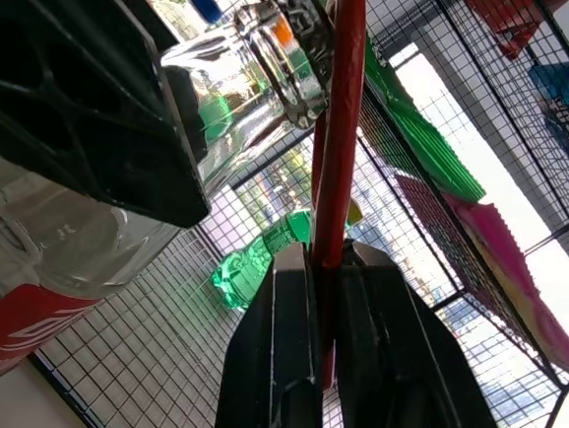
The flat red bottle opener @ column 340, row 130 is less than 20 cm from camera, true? yes
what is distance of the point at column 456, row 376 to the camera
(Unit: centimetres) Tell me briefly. Looks like 6.0 cm.
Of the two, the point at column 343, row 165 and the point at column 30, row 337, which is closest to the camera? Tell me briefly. The point at column 343, row 165 is closer.
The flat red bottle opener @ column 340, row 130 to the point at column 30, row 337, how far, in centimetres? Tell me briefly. They're about 9.9 cm apart.
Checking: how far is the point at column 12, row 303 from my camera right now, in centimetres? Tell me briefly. The point at column 12, row 303 sits about 9.0 cm away.
